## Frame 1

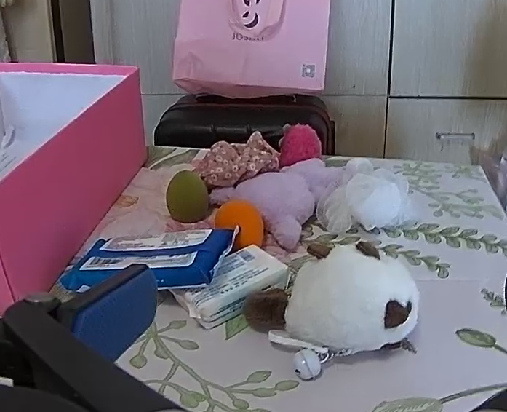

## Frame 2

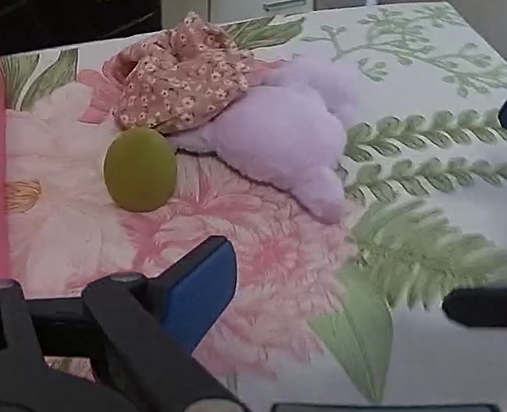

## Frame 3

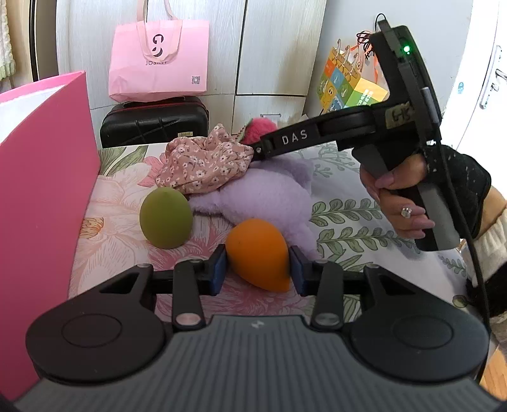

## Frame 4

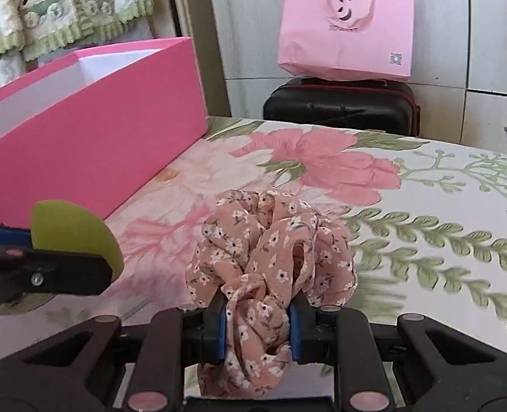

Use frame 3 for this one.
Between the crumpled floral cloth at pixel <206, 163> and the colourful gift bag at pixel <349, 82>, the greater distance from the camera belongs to the colourful gift bag.
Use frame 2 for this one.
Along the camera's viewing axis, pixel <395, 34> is 443 millimeters out.
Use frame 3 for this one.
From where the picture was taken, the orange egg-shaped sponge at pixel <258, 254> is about 131 millimeters away.
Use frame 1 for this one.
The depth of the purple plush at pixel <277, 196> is 477 millimeters.
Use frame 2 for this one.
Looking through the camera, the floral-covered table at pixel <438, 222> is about 322 millimeters away.
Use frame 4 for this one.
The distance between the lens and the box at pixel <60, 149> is 247 millimeters.
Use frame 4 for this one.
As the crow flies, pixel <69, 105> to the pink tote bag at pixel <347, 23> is 711 millimeters.
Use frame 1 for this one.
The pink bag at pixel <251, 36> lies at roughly 1058 millimeters from the camera.
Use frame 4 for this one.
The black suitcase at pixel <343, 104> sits 796 millimeters from the camera.
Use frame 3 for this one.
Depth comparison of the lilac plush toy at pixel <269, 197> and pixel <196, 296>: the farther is the lilac plush toy at pixel <269, 197>.
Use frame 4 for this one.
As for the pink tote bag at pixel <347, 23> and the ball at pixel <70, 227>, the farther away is the pink tote bag.
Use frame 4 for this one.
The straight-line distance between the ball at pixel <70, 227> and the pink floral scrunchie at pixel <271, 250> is 99 millimeters.
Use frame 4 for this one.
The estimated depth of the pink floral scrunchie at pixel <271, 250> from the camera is 127 millimeters.
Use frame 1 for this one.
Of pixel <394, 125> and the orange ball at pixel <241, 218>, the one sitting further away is pixel <394, 125>.
